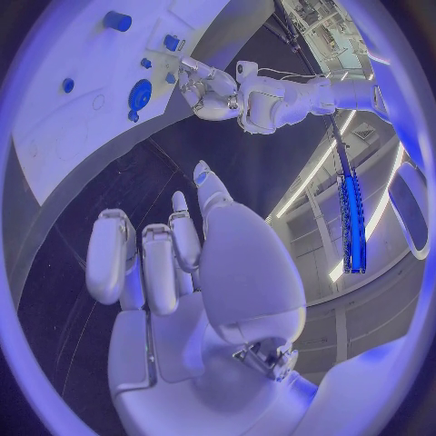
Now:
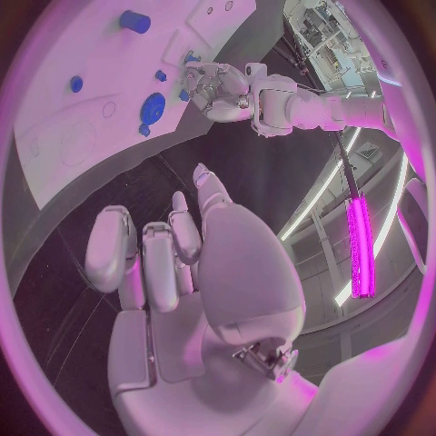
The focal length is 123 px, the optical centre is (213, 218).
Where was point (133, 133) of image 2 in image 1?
[123, 119]
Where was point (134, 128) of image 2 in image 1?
[124, 115]
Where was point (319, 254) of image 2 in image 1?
[314, 231]
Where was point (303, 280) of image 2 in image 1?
[299, 257]
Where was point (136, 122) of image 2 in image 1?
[125, 109]
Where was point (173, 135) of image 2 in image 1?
[162, 118]
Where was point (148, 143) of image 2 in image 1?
[138, 128]
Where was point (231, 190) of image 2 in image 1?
[224, 168]
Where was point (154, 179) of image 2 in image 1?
[147, 163]
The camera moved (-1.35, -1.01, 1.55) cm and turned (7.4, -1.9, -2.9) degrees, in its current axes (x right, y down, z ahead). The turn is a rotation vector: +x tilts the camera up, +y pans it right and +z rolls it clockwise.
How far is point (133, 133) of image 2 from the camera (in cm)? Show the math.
Match in image 1: (123, 119)
Lens distortion: too large to triangulate
Estimated depth ≈ 21.0 cm
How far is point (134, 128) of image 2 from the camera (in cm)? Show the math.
Match in image 1: (124, 115)
Lens distortion: too large to triangulate
Estimated depth ≈ 20.3 cm
